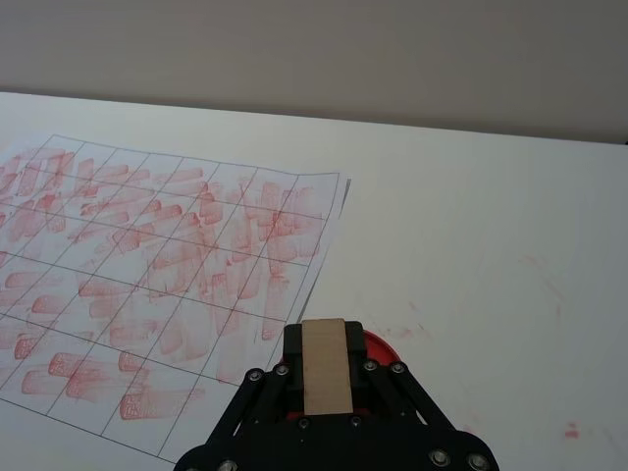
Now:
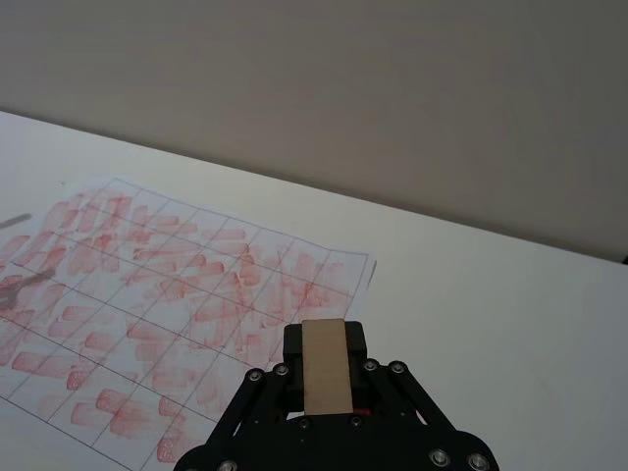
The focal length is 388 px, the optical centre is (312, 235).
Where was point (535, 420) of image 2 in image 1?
[540, 320]
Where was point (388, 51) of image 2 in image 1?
out of view
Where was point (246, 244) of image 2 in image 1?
[205, 182]
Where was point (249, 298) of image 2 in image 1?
[212, 237]
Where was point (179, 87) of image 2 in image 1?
[103, 18]
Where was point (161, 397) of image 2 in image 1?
[121, 353]
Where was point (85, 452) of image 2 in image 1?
[40, 421]
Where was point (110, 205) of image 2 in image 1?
[51, 164]
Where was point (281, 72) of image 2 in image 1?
out of view
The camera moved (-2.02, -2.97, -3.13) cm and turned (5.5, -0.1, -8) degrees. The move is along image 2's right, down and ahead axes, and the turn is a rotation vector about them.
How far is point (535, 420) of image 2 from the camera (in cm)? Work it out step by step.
In image 1: (540, 320)
Lens distortion: small
Corrected for the turn = (540, 320) rotated by (-5.5, 0.1, 8) degrees = (531, 392)
Shift in y = 392 − 420 = -28 px
Pixels from centre = 392 − 235 = 157 px
Depth = (focal length × move down − pixels from centre × move ahead) / shift = (388 × (-2.97) − 157 × (-3.13)) / (-28) = (-1152.36 − (-491.41)) / (-28) = -660.95 / (-28) = 23.6 cm
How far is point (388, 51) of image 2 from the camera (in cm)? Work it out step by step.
In image 1: out of view, so can't triangulate
Depth ≈ 27.1 cm
